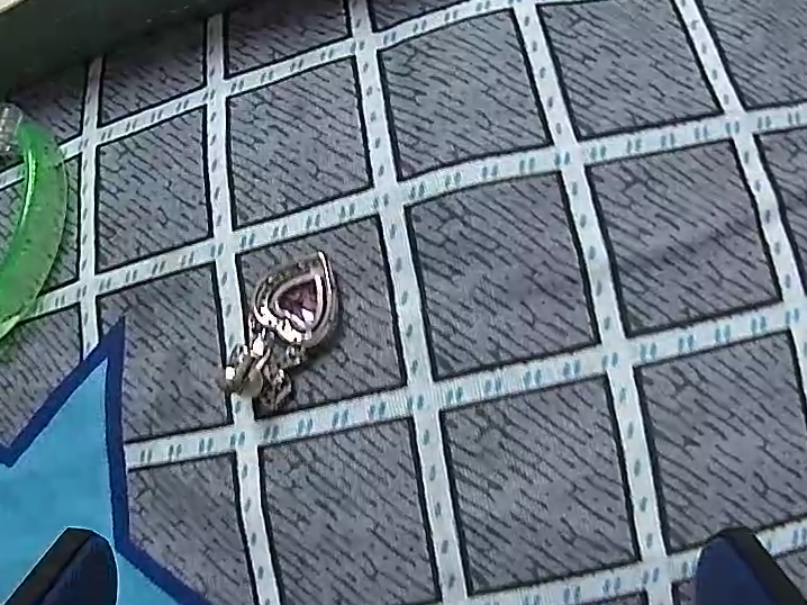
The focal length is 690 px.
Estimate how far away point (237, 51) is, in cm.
16.2
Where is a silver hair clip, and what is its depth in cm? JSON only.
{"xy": [295, 309], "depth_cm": 14.3}
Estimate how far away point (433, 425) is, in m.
0.134
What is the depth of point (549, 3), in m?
0.145
